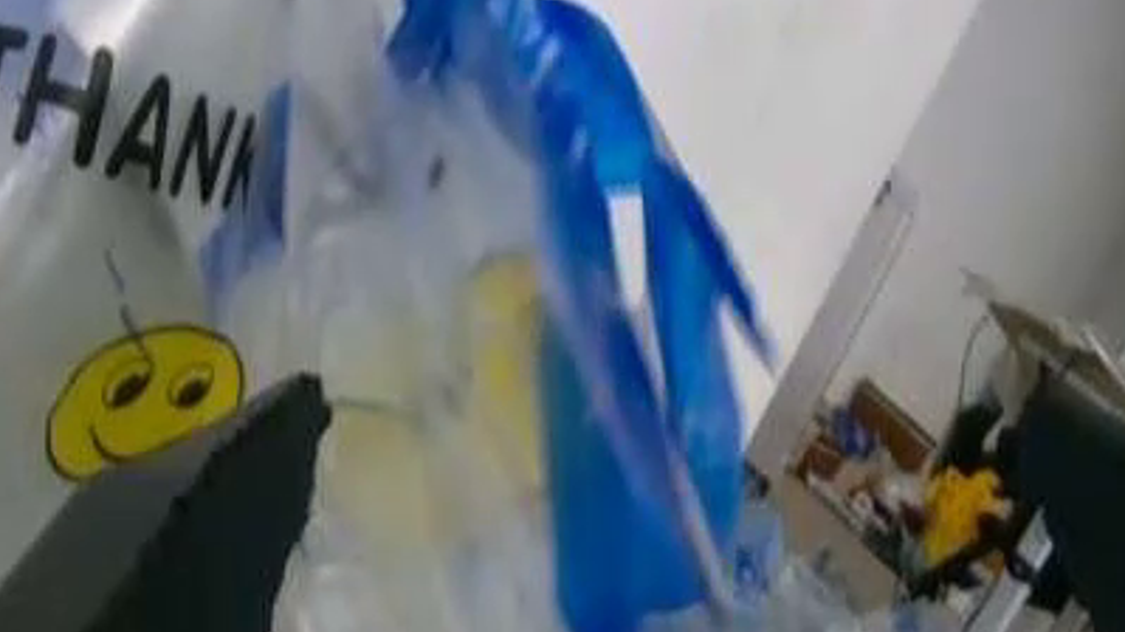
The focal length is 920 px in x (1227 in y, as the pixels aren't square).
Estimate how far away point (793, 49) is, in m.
0.59
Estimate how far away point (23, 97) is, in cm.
29.2
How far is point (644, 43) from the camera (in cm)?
51.3
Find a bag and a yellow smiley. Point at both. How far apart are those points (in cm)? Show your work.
Bag: at (18, 286), depth ≈ 30.1 cm
Yellow smiley: at (156, 385), depth ≈ 36.5 cm
Gap across the image ≈ 2.8 cm
Depth gap = 36.5 − 30.1 = 6.4 cm
Straight-line distance = √(gap across the image² + depth gap²) = √(2.8² + 6.4²) = 7.0 cm
